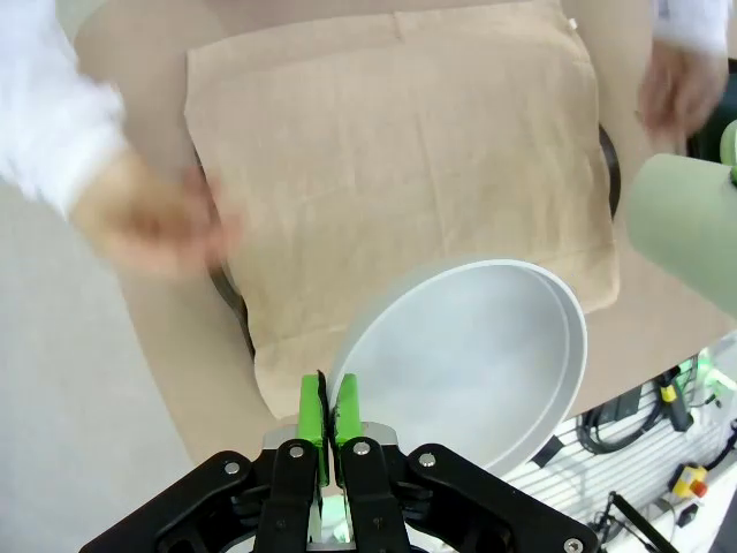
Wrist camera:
Input: Is distance camera to point x=507, y=138 smaller than 9 inches? (yes/no)
Output: No.
Input: Is point x=539, y=361 less than 10 inches away from where the picture was taken? (yes/no)
Output: Yes.
Input: Let me check the distance from point x=539, y=361 to point x=631, y=324.
Output: 15.2 inches.
Input: Relative to the camera, is point x=409, y=74 farther off than point x=631, y=324? (yes/no)
Output: No.
Input: From the viewpoint of this shot, is point x=598, y=186 under 8 inches away? (yes/no)
Output: No.
